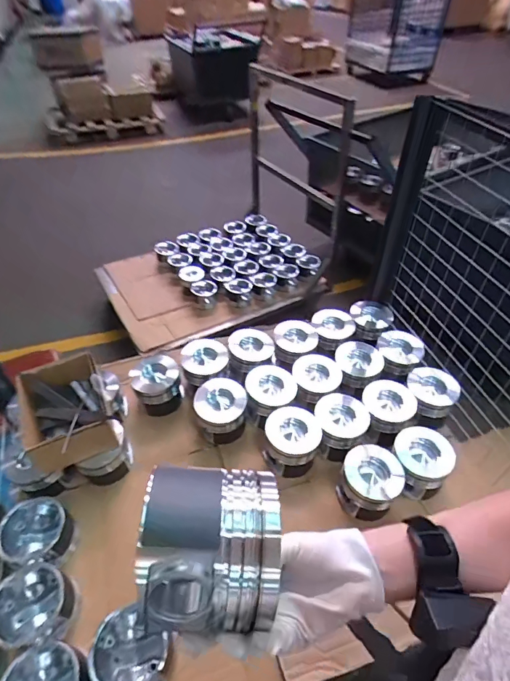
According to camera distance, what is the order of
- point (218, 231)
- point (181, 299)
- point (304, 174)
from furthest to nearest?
1. point (304, 174)
2. point (218, 231)
3. point (181, 299)

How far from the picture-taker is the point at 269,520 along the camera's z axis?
31.2 cm

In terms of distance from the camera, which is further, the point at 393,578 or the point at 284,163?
the point at 284,163

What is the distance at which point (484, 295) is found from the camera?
80.1 centimetres

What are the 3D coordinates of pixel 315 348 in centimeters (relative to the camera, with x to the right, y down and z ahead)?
(15.7, 2.0, 105.6)

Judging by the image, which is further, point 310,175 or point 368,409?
point 310,175

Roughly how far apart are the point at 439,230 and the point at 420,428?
0.421 meters

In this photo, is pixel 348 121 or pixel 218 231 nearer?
pixel 348 121

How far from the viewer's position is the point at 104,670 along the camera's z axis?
0.598 metres

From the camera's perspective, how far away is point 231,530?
0.305 m

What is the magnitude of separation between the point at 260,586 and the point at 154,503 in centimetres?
9.7

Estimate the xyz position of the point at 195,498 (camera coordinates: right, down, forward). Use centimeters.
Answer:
(-4.6, 12.1, 31.4)

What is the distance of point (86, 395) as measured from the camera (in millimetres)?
880

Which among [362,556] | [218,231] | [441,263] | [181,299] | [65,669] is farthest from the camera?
[218,231]

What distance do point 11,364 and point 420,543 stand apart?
4.554ft

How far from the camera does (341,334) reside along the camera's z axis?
3.553 feet

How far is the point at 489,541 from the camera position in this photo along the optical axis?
14.67 inches

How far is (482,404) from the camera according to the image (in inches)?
34.09

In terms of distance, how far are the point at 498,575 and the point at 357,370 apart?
2.163ft

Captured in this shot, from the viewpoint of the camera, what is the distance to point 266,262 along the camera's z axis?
6.896 feet

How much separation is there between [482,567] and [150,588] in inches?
11.46

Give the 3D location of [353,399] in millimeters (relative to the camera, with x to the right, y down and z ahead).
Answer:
(220, 132, 911)

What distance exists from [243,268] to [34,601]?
162.2cm
